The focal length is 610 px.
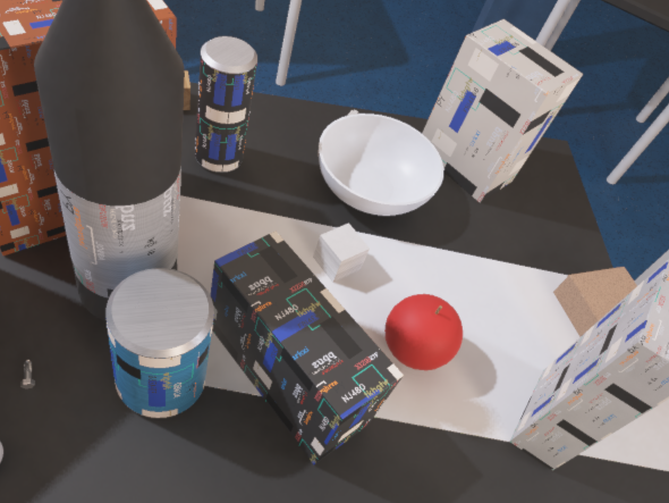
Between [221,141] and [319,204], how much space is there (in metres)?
0.12

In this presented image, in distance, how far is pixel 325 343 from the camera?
440 mm

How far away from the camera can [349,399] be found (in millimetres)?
417

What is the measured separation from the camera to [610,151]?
197.1 cm

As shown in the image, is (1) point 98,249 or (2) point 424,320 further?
(2) point 424,320

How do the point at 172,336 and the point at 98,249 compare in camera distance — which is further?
the point at 98,249

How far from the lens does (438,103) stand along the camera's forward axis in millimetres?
700

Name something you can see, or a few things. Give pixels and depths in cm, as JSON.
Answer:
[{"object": "can", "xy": [160, 341], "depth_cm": 39.4}, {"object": "bowl", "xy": [379, 164], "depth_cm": 71.5}, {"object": "bottle", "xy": [112, 124], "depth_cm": 34.6}, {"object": "box", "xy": [298, 345], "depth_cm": 43.3}]

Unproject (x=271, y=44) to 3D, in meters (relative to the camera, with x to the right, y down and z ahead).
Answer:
(-0.199, -0.644, 1.925)

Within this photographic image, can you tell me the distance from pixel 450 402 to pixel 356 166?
0.959ft

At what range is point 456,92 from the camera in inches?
26.64

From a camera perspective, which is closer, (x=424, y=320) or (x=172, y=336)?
(x=172, y=336)

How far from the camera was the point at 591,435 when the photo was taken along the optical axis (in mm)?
475

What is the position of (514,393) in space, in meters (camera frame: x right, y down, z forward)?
(0.165, 0.131, 0.568)

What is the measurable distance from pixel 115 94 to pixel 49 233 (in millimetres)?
258

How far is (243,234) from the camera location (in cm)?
60.9

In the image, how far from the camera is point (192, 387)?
0.45 metres

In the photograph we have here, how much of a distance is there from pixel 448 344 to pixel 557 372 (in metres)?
0.10
